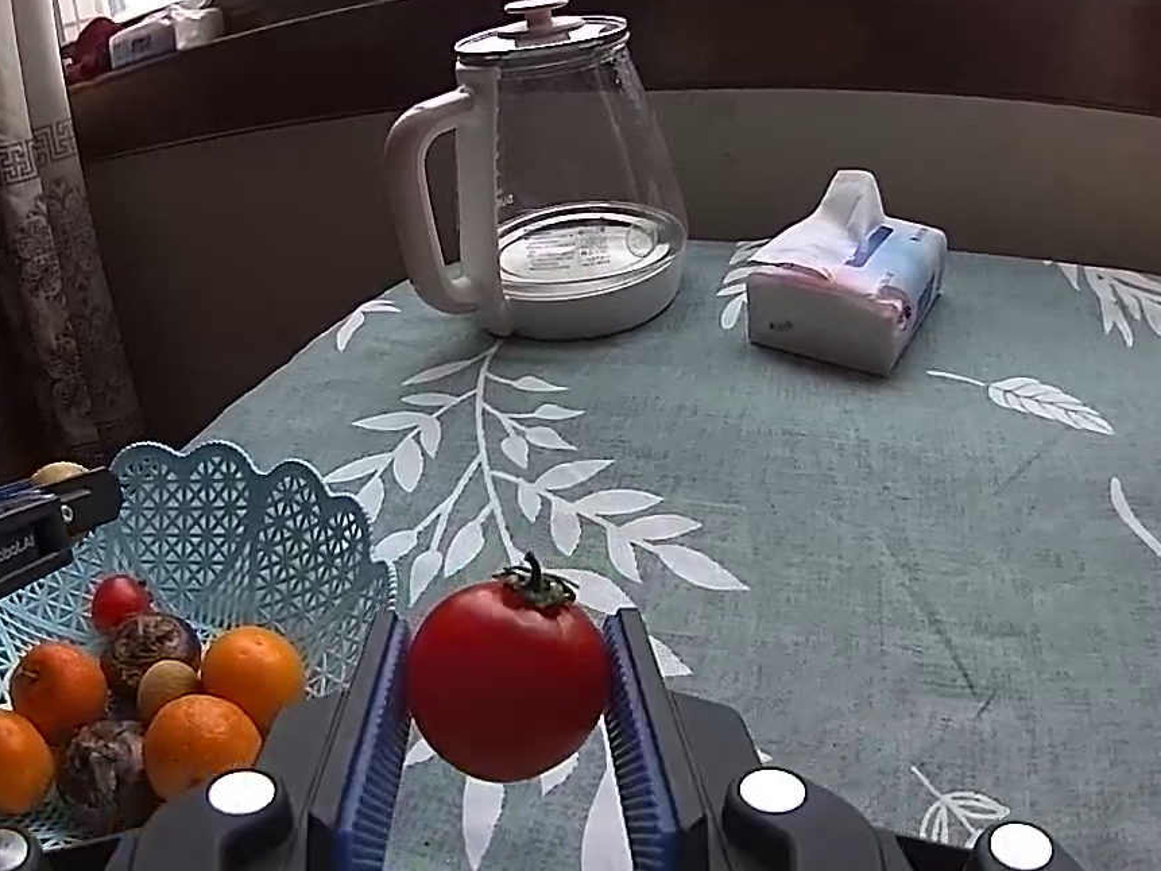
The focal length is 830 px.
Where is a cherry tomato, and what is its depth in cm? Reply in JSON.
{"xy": [510, 674], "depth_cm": 10.7}
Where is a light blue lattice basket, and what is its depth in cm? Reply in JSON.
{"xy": [232, 541], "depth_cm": 34.5}
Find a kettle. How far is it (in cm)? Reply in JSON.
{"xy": [569, 217], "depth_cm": 54.9}
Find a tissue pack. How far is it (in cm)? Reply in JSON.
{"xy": [839, 285], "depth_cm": 42.6}
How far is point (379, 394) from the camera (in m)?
0.474
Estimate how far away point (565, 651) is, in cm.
10.9
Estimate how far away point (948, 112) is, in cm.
58.9
